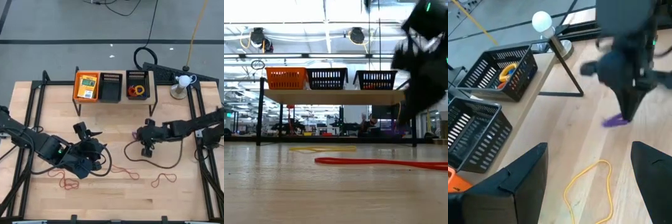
From the viewpoint of this photo, the spot at (605, 180) is 379 mm away.
From the camera, the spot at (588, 91) is more distant than the spot at (651, 181) by 453 mm.
The depth of the spot at (532, 182) is 78 mm.
Seen from the camera, the spot at (466, 131) lies at a depth of 419 mm.
